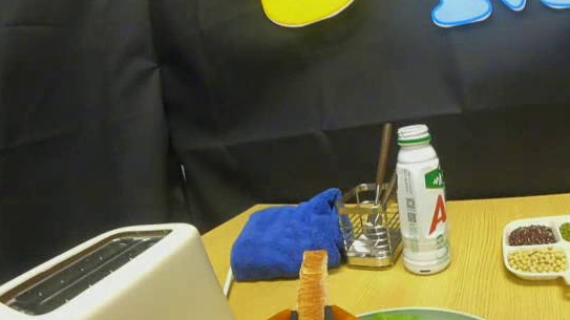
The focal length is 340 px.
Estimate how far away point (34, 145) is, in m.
0.639
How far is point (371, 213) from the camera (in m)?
0.420
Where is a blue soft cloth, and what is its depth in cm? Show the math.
Position in the image: (288, 229)
Endpoints: (229, 253), (339, 226)
Span in the image = √((339 - 229)² + (253 - 226)²) = 113 px
Physical span ≈ 15.7 cm
Depth = focal length × physical span / span in the image = 340 × 15.7 / 113 = 47.2 cm
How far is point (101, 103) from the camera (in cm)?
81.7
